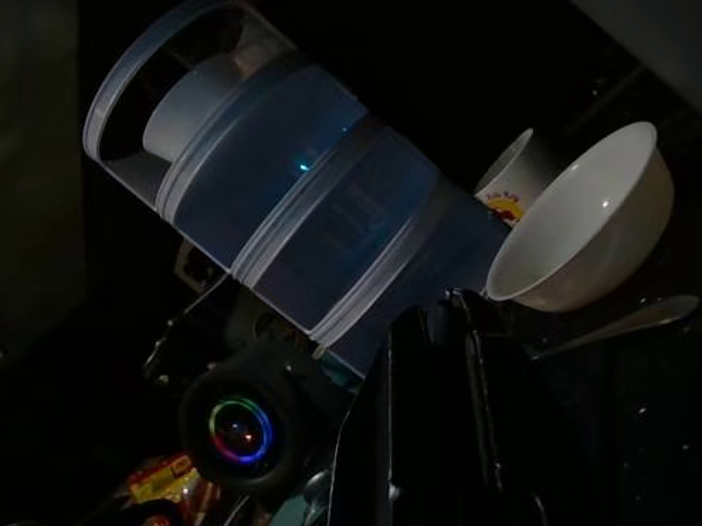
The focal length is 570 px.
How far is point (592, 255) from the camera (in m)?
0.337
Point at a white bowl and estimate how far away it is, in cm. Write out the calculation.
Location: (556, 274)
Opposite edges: (518, 301), (662, 158)
Size in the image = sqrt((662 - 518)^2 + (301 - 158)^2) = 203 px
Real size ≈ 12.4 cm
Distance = focal length * real size / size in the image = 570 * 12.4 / 203 = 34.8 cm
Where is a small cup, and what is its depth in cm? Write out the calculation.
Location: (518, 176)
Opposite edges: (492, 208), (542, 148)
Size in the image = sqrt((542 - 492)^2 + (208 - 148)^2) = 78 px
Real size ≈ 7.4 cm
Distance = focal length * real size / size in the image = 570 * 7.4 / 78 = 54.1 cm
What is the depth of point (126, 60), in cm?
52.3
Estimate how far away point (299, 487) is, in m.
0.613
